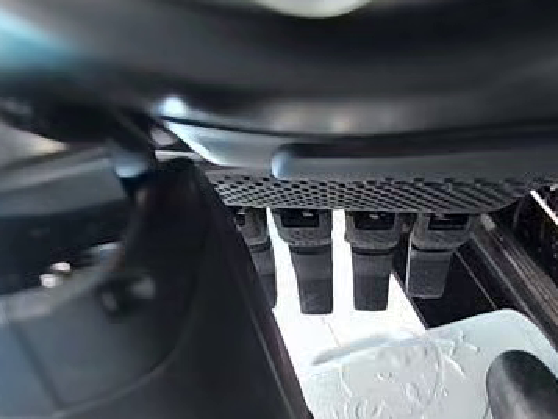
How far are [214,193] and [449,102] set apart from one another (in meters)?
0.032

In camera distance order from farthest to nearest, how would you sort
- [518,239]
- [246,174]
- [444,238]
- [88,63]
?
1. [518,239]
2. [444,238]
3. [246,174]
4. [88,63]

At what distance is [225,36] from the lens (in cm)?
5.0

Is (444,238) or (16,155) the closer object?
(16,155)

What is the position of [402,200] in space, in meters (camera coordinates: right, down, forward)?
(0.023, -0.002, 0.085)

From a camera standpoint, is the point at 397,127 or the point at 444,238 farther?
the point at 444,238

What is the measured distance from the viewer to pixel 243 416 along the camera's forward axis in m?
0.061

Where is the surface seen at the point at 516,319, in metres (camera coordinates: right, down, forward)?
(0.075, 0.035, 0.138)

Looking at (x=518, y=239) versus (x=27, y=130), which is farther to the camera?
(x=518, y=239)

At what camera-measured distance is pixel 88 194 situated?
0.177 ft

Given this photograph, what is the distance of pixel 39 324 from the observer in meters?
0.049

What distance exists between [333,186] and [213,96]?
32 millimetres

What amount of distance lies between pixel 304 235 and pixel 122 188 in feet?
0.272

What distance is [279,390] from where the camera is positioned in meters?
0.068

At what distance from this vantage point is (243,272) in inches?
2.58

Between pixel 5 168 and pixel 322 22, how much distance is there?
0.035 metres

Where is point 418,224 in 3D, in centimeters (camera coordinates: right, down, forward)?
(4.0, 0.4, 13.2)

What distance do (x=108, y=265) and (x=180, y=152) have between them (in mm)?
18

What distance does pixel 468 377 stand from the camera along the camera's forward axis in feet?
0.432

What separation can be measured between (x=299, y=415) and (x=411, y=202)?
0.042 m

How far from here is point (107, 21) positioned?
4.9 cm

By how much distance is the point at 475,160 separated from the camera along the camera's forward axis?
5.9 cm

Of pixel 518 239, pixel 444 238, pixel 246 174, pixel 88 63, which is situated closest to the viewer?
pixel 88 63
